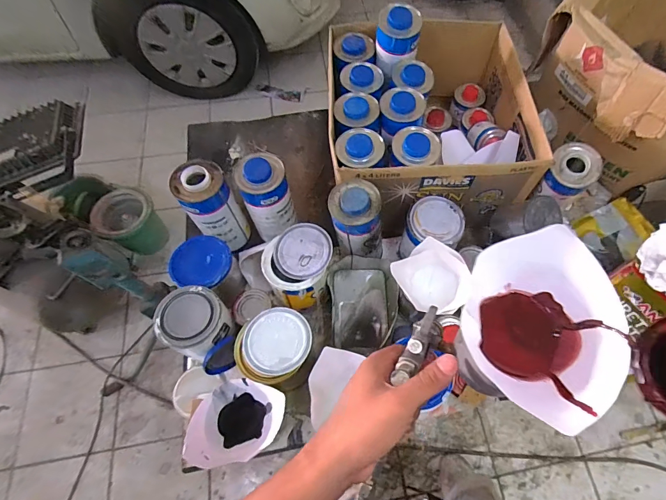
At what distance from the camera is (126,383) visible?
1448 mm

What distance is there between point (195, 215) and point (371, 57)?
47.2 cm

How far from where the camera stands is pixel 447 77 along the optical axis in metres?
0.902

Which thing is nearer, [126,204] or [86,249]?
[86,249]

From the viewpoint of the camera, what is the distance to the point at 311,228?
0.644 m

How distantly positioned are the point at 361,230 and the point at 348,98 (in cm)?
26.0

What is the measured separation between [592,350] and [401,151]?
0.456m

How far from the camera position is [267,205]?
653 mm

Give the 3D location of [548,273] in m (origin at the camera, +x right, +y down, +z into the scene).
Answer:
(0.165, 0.018, 0.269)

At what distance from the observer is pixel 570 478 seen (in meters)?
1.169

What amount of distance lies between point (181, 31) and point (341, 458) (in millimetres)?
2029

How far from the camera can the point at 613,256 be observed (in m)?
0.730

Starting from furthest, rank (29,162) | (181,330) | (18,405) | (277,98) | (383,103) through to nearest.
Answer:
(277,98) → (18,405) → (29,162) → (383,103) → (181,330)

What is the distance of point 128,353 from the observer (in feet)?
4.861

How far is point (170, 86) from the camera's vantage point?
219.2 cm

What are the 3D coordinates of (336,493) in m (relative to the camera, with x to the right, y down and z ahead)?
(0.005, 0.185, 0.285)

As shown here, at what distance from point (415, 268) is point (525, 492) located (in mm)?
1059

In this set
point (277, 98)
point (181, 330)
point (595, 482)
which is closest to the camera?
point (181, 330)

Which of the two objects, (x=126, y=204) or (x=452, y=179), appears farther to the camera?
(x=126, y=204)

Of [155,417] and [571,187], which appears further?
[155,417]

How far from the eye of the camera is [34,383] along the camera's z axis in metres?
1.508

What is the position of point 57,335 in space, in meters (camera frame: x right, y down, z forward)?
(-1.018, 0.321, 1.521)

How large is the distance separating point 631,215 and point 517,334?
71.0 centimetres
